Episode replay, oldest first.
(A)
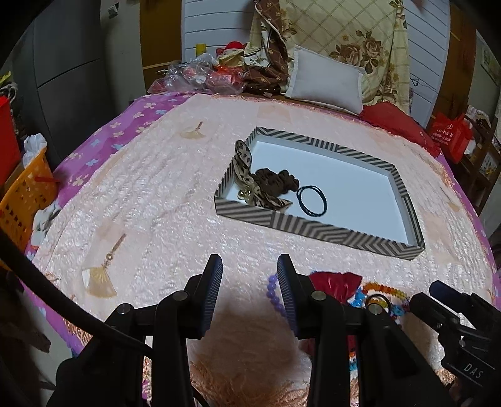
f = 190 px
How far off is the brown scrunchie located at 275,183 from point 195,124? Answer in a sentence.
The distance from point 195,124 to the brown scrunchie located at 275,183 is 13 inches.

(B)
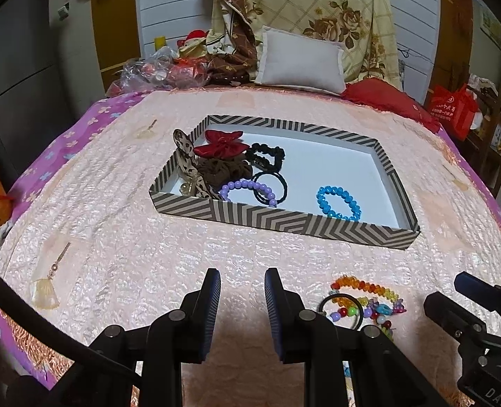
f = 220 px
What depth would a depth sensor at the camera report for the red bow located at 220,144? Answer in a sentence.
The red bow located at 220,144 lies at roughly 13 inches from the camera.

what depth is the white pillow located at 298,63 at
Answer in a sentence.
The distance between the lens and the white pillow located at 298,63 is 31 inches.

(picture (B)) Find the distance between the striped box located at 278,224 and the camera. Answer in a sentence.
The photo places the striped box located at 278,224 at a depth of 9 inches.

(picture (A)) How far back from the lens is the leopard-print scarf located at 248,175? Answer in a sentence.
The z-distance from the camera to the leopard-print scarf located at 248,175 is 11 inches.

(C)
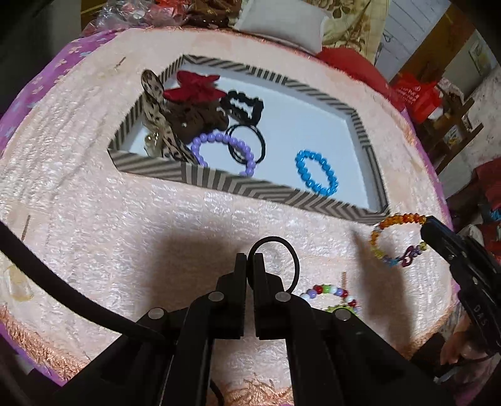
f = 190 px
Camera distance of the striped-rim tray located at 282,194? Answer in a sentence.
The scene depth at the striped-rim tray located at 282,194 is 7 inches.

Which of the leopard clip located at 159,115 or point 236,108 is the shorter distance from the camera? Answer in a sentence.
Looking at the leopard clip located at 159,115 and point 236,108, what sits nearer the lens is the leopard clip located at 159,115.

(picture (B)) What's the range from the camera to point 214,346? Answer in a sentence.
The z-distance from the camera to point 214,346 is 6 inches.

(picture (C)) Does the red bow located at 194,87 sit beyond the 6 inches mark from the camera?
Yes

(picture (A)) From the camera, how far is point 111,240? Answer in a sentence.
The camera is separated from point 111,240 by 9 inches.

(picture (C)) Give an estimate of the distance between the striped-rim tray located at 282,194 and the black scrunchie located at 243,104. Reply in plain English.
Straight-line distance, the striped-rim tray located at 282,194 to the black scrunchie located at 243,104: 6 inches.

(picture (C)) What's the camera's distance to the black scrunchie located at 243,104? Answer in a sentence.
Looking through the camera, the black scrunchie located at 243,104 is about 10 inches away.

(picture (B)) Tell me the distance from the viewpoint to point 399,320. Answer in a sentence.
The distance from the camera to point 399,320 is 6 inches.

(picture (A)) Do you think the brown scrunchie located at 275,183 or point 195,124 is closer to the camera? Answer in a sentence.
Out of the brown scrunchie located at 275,183 and point 195,124, closest to the camera is the brown scrunchie located at 275,183.

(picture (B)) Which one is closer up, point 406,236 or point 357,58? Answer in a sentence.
Of the two, point 406,236 and point 357,58, the one nearest the camera is point 406,236.

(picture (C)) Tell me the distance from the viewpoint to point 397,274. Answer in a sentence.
Point 397,274 has a depth from the camera of 8 inches.

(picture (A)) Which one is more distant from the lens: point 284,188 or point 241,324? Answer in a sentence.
Ranking point 284,188 and point 241,324 by depth, the farther comes out as point 284,188.

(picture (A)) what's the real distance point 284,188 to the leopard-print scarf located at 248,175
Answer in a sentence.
The Euclidean distance from point 284,188 to the leopard-print scarf located at 248,175 measures 2 inches.

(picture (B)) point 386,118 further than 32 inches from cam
No

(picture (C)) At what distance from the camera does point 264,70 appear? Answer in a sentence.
Point 264,70 sits 10 inches from the camera.

